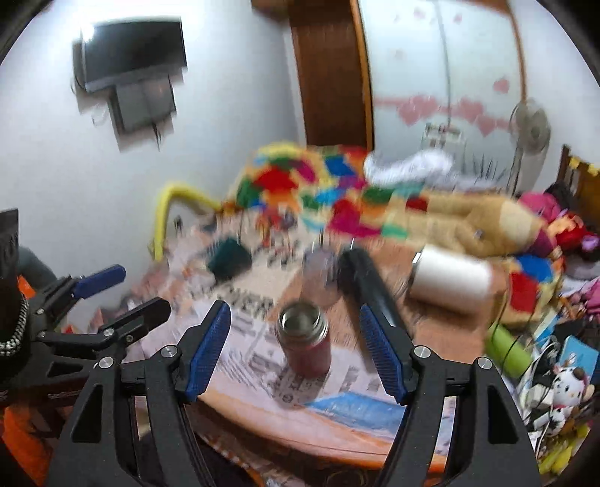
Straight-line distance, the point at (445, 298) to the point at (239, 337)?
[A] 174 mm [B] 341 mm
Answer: B
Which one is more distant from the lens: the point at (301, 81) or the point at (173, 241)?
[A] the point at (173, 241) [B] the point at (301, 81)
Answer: B
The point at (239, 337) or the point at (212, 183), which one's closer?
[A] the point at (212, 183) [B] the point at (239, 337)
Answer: B
